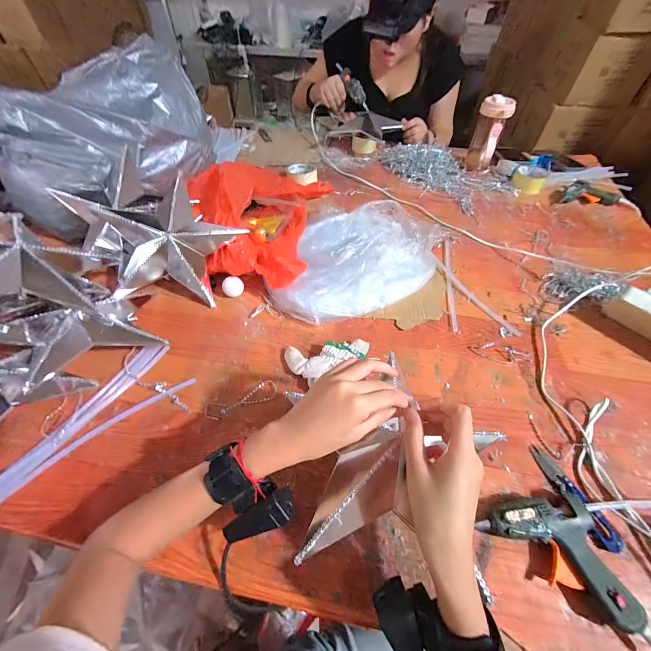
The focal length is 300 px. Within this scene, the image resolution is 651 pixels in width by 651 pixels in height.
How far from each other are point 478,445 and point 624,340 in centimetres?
47.6

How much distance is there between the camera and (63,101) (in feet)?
1.932

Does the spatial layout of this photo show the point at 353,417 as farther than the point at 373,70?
No

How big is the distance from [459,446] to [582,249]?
735 mm

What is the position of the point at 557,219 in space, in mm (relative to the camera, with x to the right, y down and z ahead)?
(621, -283, 794)

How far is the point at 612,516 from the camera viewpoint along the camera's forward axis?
360mm

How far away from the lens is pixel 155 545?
0.275 metres

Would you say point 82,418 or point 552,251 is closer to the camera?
point 82,418

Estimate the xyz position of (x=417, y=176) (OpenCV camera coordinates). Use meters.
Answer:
(0.277, -0.448, 0.894)

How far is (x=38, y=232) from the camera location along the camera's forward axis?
0.731m

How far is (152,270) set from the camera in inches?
21.33

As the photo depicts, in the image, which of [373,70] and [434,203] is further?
[373,70]

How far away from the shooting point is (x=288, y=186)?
0.760m

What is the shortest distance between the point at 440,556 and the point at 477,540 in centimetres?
17.1

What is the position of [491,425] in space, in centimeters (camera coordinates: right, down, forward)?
(24.2, 14.5, 43.3)

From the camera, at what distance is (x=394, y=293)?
554 millimetres

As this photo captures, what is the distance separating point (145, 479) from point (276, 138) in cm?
111.4

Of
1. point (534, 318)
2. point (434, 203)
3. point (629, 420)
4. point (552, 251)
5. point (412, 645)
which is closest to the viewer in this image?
point (412, 645)

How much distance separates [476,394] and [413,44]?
1161 mm

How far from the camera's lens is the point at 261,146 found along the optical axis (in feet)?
3.380

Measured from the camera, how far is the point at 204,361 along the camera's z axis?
49.3cm

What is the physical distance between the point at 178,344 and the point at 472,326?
0.527 metres

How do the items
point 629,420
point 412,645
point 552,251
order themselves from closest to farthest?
1. point 412,645
2. point 629,420
3. point 552,251
